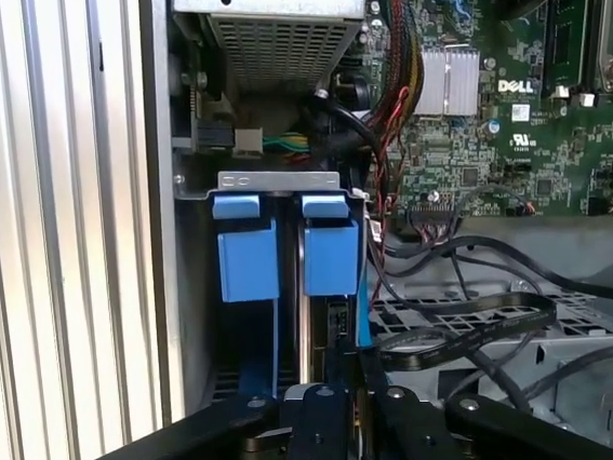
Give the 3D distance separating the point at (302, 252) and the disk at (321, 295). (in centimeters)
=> About 1.9 cm.
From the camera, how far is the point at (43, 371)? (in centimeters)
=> About 30.3 cm.
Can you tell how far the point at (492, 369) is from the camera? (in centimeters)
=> About 23.3 cm.
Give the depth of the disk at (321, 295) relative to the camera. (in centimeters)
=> About 16.6 cm.
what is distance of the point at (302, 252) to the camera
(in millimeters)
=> About 163 mm.
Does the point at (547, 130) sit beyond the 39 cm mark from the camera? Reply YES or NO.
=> NO.
